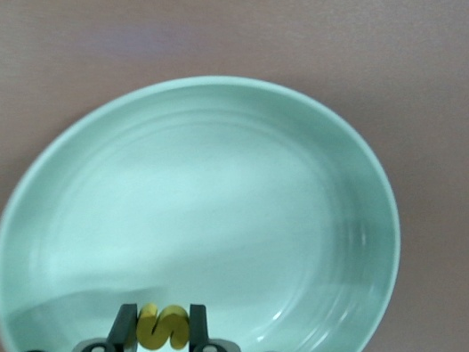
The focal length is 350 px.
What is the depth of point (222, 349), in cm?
11.7
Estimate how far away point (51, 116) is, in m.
0.157
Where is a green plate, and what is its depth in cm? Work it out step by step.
Location: (222, 192)
Endpoints: (6, 207), (399, 239)
Size in pixels = sqrt((399 - 6)^2 + (239 - 207)^2) = 394 px
Actual size ≈ 18.5 cm
Distance from the camera = focal length * actual size / size in pixels = 350 * 18.5 / 394 = 16.4 cm
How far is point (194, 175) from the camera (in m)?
0.171
